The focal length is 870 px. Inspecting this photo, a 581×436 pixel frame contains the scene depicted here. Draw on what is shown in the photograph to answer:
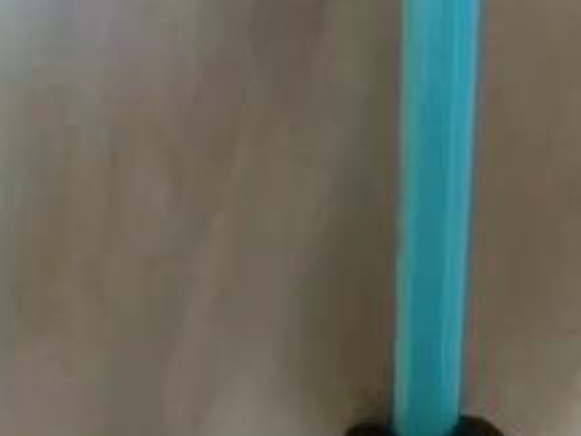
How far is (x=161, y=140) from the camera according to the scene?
9.7 cm

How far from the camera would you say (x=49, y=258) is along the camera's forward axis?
10.0cm

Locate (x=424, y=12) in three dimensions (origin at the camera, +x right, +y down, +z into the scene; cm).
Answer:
(1.4, -2.1, 9.2)

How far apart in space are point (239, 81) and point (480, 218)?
1.22 inches

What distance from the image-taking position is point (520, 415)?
107 mm

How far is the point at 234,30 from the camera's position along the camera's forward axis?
94mm

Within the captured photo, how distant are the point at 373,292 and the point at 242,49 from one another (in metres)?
0.031

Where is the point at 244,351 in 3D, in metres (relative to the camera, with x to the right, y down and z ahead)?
(-0.005, 0.016, 0.104)

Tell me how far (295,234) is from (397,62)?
22 mm

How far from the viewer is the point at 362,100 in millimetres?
96

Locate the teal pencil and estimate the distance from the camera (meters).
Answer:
(432, 145), 0.095 meters

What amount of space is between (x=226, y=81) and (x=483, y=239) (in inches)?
1.34

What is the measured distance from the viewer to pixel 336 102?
0.096 metres

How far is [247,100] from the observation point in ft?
0.314

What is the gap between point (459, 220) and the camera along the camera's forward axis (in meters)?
0.098
